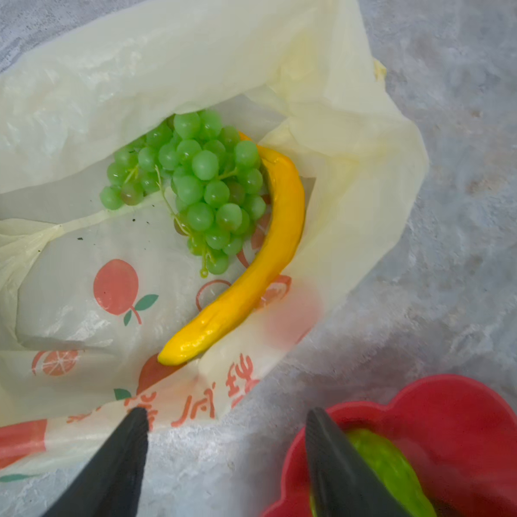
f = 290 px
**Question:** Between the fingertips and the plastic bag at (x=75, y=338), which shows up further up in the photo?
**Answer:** the plastic bag at (x=75, y=338)

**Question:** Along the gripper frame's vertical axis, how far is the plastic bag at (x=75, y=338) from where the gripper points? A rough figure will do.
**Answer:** 7 cm down

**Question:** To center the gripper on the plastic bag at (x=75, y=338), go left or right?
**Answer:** left

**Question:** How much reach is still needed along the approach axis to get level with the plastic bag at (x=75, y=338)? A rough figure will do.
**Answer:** 12 cm

